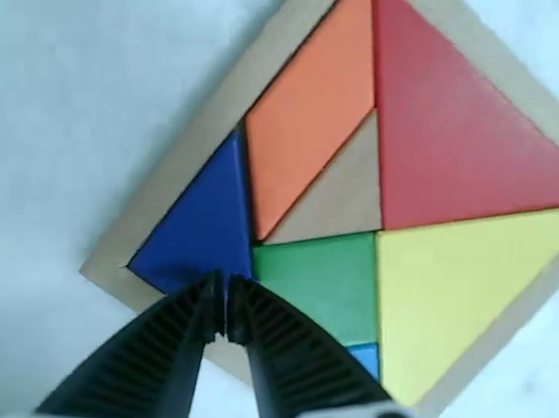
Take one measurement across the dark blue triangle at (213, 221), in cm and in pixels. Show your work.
True span ~ 2.5 cm
Edge pixels: (180, 195), (251, 250)
Span in pixels = sqrt((251 - 180)**2 + (250 - 195)**2) = 90 px
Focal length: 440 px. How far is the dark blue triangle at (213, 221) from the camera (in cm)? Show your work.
Distance from the camera = focal length * true span / span in pixels = 440 * 2.5 / 90 = 12.2 cm
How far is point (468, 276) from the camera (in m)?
0.13
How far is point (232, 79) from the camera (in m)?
0.12
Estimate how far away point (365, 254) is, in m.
0.13
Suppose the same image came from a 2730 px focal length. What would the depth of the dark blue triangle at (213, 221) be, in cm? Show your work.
Distance from the camera = focal length * true span / span in pixels = 2730 * 2.5 / 90 = 75.8 cm
